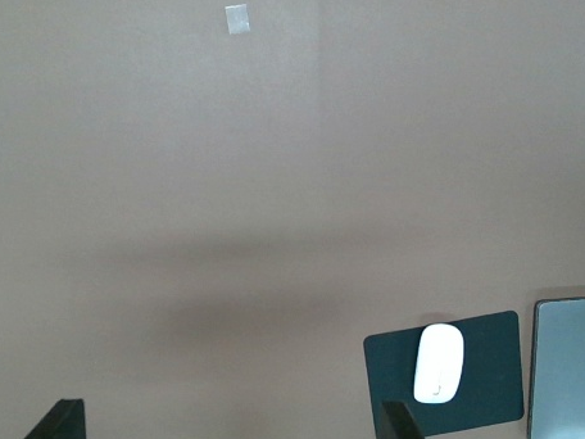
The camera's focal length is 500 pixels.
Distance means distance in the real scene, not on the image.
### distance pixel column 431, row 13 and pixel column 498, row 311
15.0 in

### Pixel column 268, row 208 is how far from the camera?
23.9 in

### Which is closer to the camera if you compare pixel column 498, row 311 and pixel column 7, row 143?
pixel column 7, row 143

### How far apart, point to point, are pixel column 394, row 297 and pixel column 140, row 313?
12.8 in

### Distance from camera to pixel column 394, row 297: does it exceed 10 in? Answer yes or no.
yes

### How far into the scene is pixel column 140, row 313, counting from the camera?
24.4 in

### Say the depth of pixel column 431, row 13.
22.9 in

